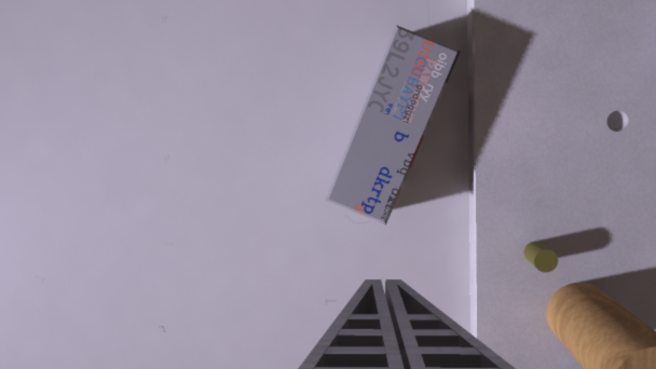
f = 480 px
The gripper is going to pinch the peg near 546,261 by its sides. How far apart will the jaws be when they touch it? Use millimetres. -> 7
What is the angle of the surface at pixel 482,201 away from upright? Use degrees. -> 90
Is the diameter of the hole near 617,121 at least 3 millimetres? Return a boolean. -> True
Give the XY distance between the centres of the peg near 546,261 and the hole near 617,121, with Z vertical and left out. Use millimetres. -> 46
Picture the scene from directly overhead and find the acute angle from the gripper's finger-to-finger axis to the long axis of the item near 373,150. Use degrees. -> 69
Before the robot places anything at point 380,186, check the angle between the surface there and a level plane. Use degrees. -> 0
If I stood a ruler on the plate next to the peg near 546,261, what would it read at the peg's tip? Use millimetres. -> 10
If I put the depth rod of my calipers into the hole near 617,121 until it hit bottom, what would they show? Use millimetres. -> 3
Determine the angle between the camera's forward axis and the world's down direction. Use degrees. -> 10
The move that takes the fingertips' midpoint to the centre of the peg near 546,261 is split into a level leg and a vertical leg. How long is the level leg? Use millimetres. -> 48
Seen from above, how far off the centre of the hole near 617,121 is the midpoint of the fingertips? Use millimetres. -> 82
